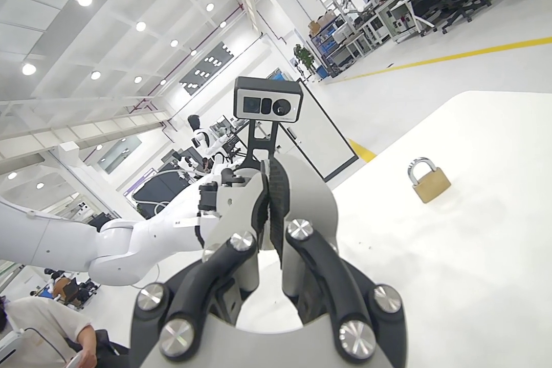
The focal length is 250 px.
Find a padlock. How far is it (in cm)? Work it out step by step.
Location: (432, 184)
Opposite edges: (413, 187), (440, 168)
Span in the image = sqrt((440 - 413)^2 + (187 - 168)^2) = 33 px
Actual span ≈ 4.3 cm
Distance = focal length * actual span / span in the image = 250 * 4.3 / 33 = 32.6 cm
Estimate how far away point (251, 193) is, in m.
0.113
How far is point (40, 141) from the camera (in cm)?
427.2
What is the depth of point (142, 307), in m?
0.069
